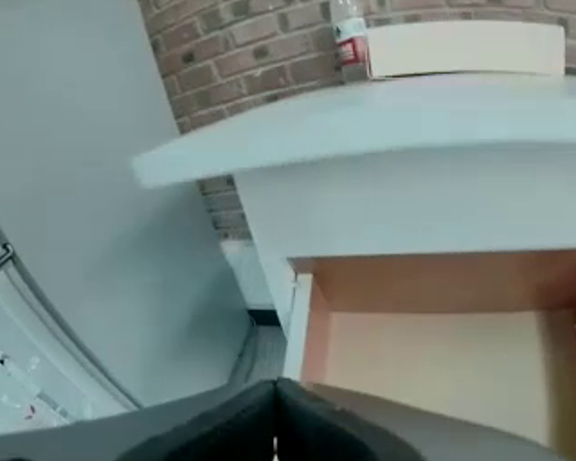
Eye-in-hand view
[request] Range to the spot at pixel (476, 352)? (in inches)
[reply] Around 9.3 in
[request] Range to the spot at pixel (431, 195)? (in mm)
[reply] Around 140 mm
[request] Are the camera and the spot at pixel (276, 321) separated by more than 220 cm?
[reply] Nope
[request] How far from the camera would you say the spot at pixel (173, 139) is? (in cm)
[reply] Around 65.1 cm
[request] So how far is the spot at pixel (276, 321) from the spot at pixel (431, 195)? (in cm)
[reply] Around 92.3 cm
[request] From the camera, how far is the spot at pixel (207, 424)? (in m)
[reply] Around 0.064 m
